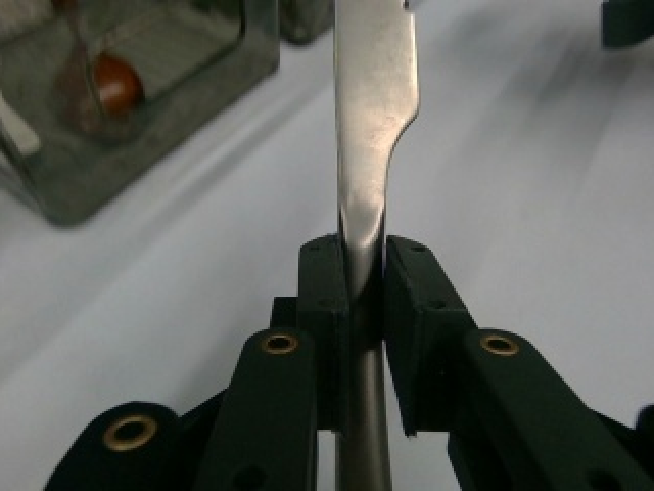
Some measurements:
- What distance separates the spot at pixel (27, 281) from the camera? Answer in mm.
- Approximately 165 mm.
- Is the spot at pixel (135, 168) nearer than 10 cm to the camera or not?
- No.
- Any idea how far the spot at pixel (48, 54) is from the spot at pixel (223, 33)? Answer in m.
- Approximately 0.151 m.
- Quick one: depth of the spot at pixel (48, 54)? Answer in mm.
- Approximately 135 mm.
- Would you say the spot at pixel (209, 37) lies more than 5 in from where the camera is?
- Yes.
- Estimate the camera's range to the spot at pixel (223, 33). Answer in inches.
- Approximately 10.5 in.
